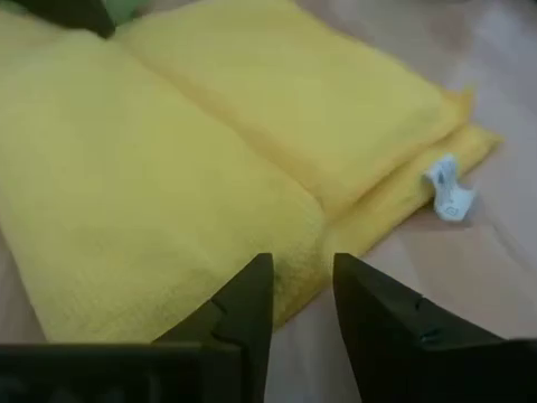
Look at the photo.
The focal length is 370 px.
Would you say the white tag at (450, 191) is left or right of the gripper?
right
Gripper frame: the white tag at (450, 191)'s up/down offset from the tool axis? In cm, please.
up by 1.0
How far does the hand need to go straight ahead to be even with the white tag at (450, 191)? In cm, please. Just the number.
4.0
